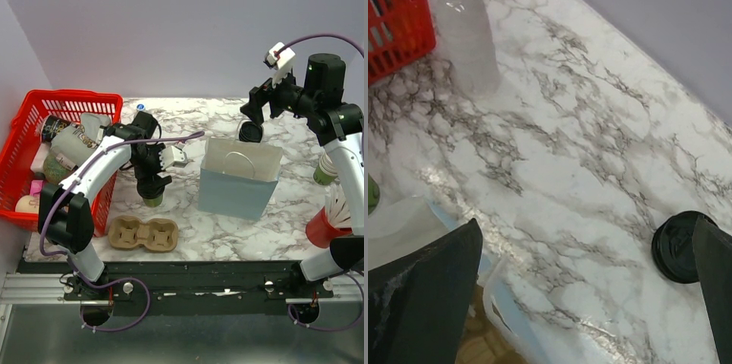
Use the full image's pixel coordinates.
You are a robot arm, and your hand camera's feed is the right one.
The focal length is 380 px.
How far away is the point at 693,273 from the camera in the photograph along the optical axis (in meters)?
0.47

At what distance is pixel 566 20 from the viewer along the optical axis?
0.67 meters

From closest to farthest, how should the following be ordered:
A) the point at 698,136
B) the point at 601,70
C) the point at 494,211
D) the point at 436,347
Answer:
the point at 436,347, the point at 494,211, the point at 698,136, the point at 601,70

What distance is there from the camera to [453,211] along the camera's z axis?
1.791 ft

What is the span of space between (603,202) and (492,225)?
16.1 cm

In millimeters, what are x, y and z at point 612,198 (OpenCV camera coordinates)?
(94, 24, 553)

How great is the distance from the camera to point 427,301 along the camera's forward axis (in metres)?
0.11

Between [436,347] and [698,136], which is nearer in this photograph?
[436,347]

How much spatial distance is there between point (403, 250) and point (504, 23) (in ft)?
1.60

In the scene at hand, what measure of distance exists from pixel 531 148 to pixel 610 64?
0.683 feet

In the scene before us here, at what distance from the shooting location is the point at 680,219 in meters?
0.49

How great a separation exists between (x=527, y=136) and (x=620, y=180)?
15.9 cm

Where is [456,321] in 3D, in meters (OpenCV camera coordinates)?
(-0.030, 0.046, 0.128)

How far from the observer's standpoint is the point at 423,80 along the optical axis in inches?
24.39

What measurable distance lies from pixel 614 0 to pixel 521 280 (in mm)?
479

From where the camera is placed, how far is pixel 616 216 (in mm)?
543

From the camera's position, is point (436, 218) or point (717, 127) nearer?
point (436, 218)

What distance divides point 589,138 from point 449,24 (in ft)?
0.81

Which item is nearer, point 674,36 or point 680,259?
point 680,259

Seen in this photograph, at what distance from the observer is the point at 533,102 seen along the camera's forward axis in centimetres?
60.8

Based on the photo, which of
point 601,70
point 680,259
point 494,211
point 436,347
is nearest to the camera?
point 436,347

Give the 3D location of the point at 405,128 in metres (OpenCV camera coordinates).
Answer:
(-0.212, -0.080, 0.590)

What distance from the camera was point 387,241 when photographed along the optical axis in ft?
0.95
